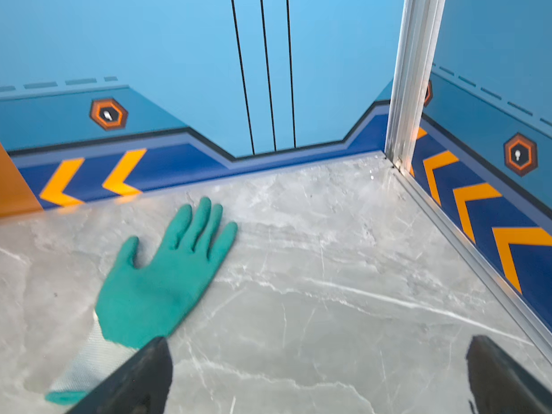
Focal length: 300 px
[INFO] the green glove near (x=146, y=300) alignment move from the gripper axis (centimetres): left by 17, then down by 14
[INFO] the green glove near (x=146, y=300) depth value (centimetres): 29
